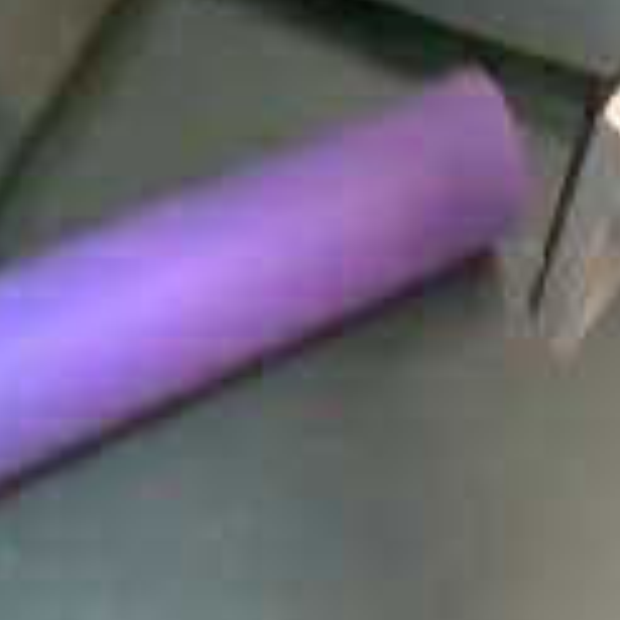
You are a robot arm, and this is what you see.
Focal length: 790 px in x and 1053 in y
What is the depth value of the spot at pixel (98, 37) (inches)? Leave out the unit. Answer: 9.4
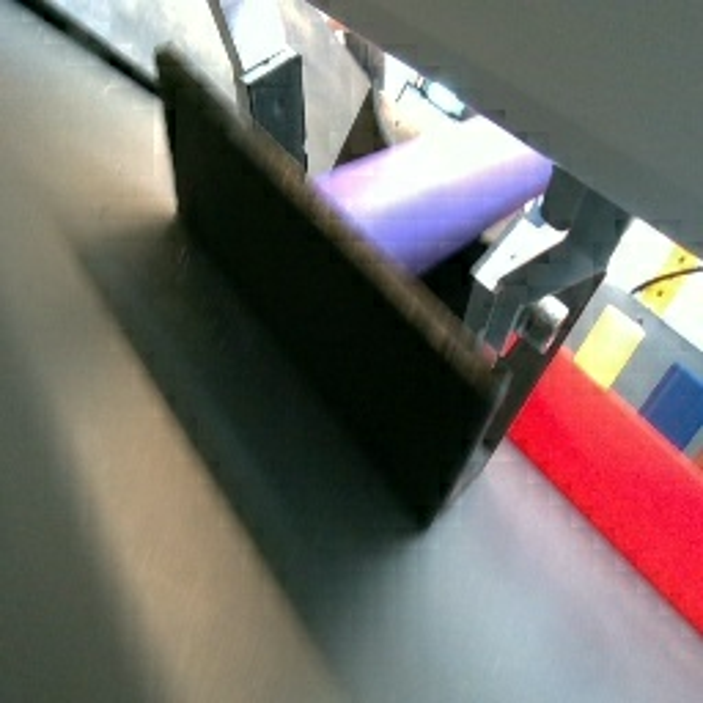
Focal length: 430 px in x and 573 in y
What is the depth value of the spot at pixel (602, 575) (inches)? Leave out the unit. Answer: 7.1
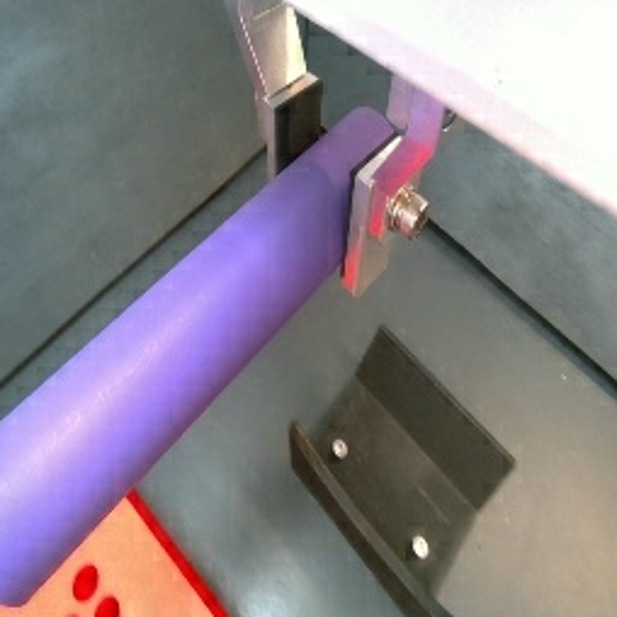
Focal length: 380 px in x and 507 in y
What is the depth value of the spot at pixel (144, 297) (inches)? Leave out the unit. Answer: 4.8
